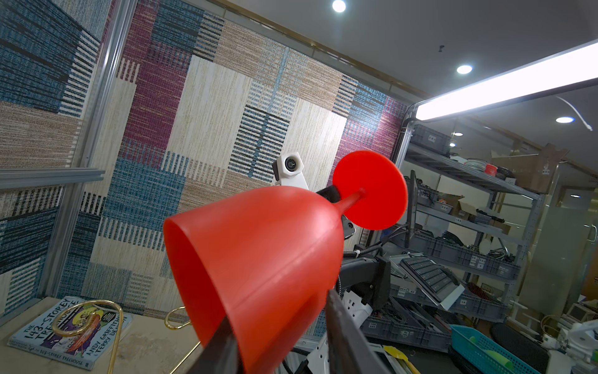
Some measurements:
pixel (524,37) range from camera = 165.3 cm
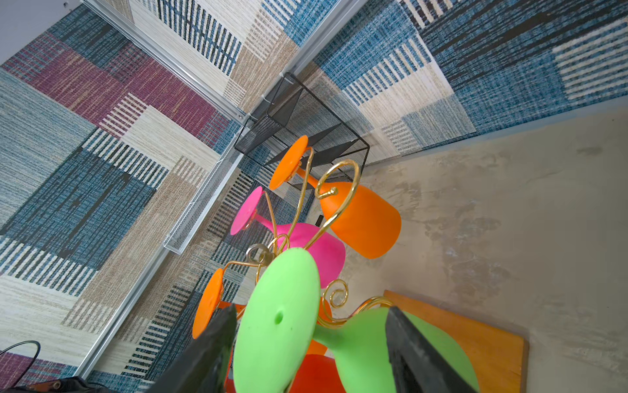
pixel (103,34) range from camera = 67.5 cm
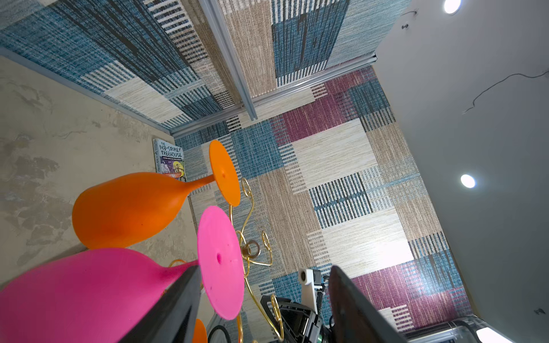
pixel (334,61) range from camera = 78.5 cm
